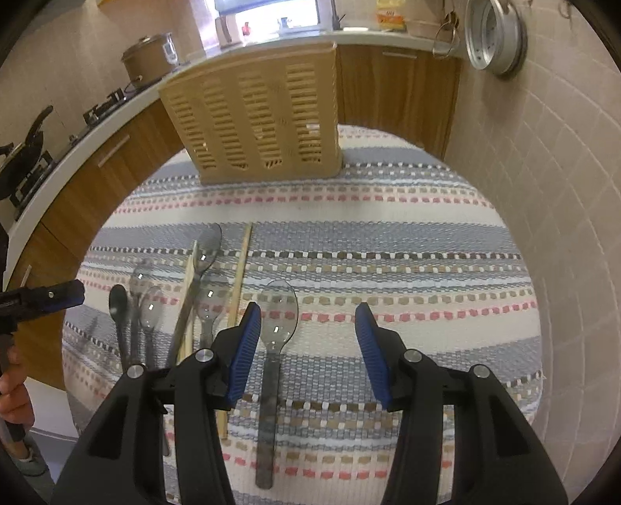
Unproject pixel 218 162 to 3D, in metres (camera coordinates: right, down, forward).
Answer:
(-0.110, -0.107, 0.261)

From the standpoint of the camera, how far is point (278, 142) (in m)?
0.231

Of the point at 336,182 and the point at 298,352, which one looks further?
the point at 336,182

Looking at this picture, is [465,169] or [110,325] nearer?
[110,325]

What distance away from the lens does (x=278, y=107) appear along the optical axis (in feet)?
0.639

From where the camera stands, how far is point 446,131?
0.906 m

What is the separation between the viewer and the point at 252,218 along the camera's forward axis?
0.246m

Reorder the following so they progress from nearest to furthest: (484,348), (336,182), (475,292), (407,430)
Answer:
(407,430), (484,348), (475,292), (336,182)

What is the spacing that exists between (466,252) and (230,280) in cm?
22.3

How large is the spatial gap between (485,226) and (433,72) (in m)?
0.921

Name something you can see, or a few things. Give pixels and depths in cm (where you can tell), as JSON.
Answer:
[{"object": "clear spoon", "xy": [278, 311]}, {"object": "tan slotted utensil holder", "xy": [256, 114], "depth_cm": 20.2}, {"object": "pot", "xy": [148, 59]}, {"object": "metal steamer pan", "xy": [492, 35]}, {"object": "black spoon", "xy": [119, 307], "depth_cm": 18.7}, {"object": "tiled wall", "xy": [547, 193]}]

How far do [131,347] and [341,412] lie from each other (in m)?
0.205

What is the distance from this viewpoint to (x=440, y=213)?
0.223m

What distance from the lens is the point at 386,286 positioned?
191 mm

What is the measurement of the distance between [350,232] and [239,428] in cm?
19.5

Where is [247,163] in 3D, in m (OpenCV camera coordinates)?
(-0.072, -0.101, 0.256)

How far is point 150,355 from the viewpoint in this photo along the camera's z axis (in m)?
0.175

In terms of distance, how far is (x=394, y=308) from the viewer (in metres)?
0.180
